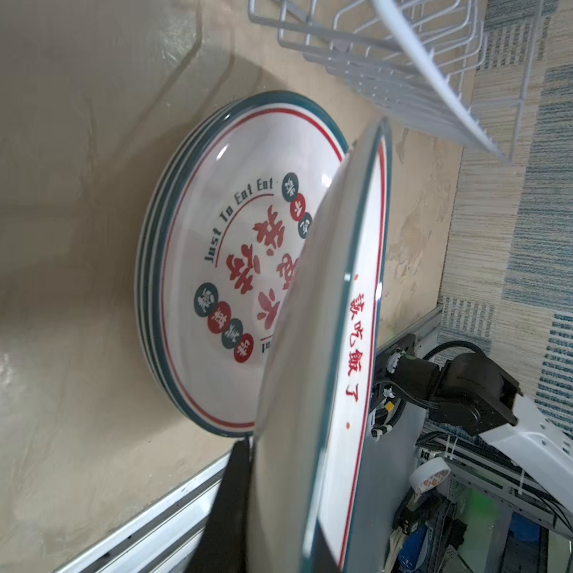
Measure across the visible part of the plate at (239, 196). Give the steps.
Real span ~ 16.0 cm
Edge pixels: (173, 400), (276, 91)
Apparent span = sqrt((276 - 173)**2 + (400 - 91)**2) = 326 px
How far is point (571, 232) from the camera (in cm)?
56.8
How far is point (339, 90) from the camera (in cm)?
27.8
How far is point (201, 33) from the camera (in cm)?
17.3
